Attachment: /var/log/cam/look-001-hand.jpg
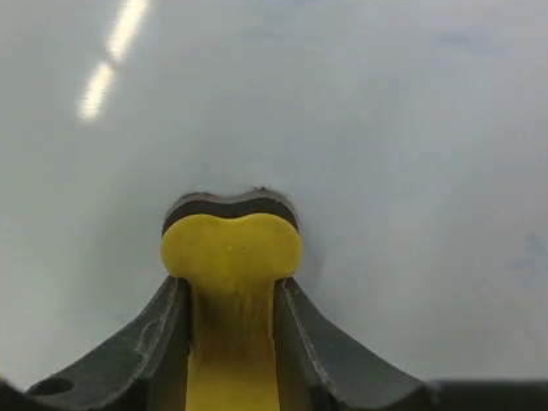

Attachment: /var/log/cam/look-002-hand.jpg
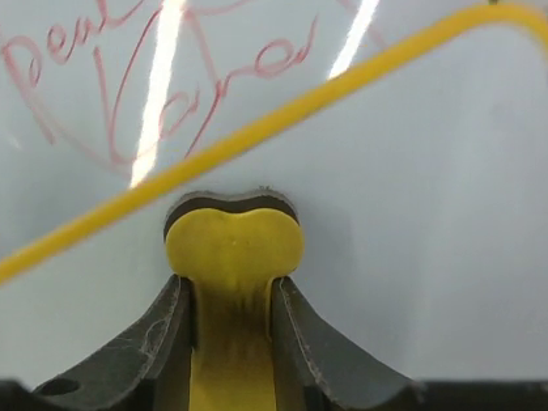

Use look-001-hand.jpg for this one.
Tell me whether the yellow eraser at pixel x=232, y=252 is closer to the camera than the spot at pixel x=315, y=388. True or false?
False
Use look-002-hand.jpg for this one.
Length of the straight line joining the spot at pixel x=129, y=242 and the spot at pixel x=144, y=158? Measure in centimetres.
15.6 centimetres
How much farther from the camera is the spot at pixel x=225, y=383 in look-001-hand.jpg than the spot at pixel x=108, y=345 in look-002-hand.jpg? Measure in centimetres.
4.9 centimetres
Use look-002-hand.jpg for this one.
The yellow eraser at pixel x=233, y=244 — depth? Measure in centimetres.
13.2 centimetres
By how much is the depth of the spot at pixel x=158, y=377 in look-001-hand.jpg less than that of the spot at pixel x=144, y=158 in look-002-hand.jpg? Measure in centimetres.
23.4 centimetres
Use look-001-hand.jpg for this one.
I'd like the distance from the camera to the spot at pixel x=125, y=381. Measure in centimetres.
7.4 centimetres
